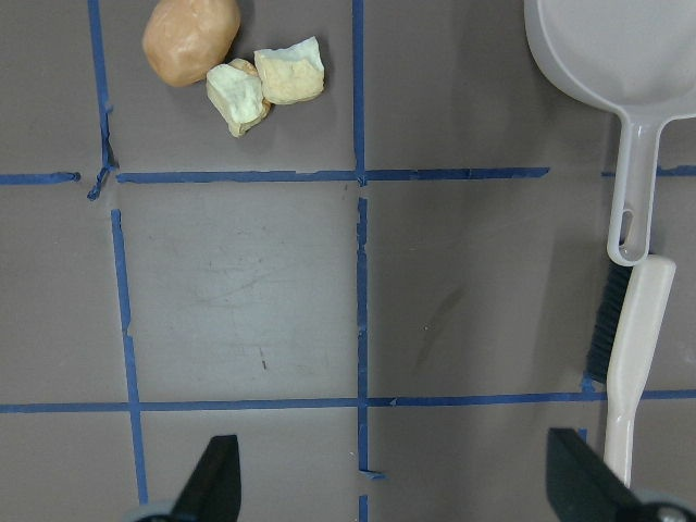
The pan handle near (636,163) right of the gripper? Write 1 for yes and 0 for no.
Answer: 1
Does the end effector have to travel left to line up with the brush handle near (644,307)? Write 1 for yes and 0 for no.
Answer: 0
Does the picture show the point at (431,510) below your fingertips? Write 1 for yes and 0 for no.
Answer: 1
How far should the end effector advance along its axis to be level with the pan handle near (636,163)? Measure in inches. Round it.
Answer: 11 inches
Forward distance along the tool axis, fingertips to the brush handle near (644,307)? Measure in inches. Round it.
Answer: 12 inches
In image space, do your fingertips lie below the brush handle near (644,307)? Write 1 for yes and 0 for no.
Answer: 1
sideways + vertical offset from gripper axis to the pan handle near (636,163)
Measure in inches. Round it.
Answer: right 9 inches and up 4 inches
